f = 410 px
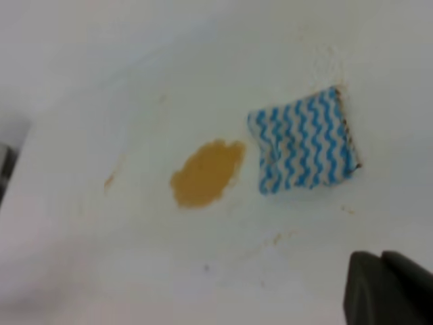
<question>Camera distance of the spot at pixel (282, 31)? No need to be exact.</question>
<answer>49 cm.</answer>
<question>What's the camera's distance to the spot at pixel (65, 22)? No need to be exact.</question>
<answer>60 cm.</answer>
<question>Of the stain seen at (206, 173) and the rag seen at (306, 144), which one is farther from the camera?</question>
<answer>The stain.</answer>
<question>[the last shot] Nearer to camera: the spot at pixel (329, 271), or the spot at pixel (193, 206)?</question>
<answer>The spot at pixel (329, 271).</answer>
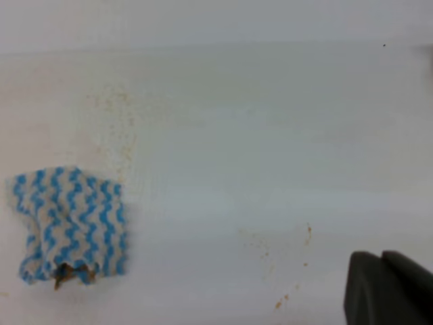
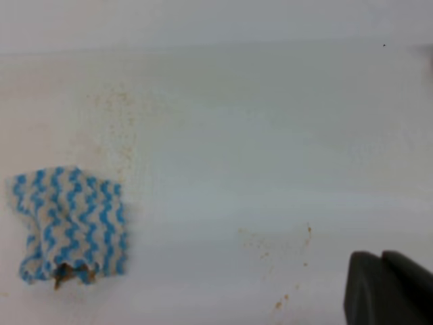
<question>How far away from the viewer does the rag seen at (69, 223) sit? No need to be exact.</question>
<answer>29 cm.</answer>
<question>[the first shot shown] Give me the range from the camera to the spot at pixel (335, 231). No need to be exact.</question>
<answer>35 cm.</answer>
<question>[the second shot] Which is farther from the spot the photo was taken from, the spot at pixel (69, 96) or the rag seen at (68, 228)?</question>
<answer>The spot at pixel (69, 96).</answer>
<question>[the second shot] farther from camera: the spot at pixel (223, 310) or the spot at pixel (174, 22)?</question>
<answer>The spot at pixel (174, 22).</answer>
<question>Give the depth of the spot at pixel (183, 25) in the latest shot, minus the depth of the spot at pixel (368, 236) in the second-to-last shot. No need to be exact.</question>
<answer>22 cm.</answer>
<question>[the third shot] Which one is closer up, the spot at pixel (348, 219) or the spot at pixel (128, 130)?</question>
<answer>The spot at pixel (348, 219).</answer>
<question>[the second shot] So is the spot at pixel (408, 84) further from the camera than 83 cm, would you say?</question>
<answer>Nope.</answer>
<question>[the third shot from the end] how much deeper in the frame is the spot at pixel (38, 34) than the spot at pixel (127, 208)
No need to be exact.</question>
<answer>12 cm.</answer>
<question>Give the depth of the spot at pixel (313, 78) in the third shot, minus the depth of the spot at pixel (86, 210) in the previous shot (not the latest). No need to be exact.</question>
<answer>18 cm.</answer>
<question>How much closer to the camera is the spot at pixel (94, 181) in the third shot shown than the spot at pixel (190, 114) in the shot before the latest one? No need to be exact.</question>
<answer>9 cm.</answer>
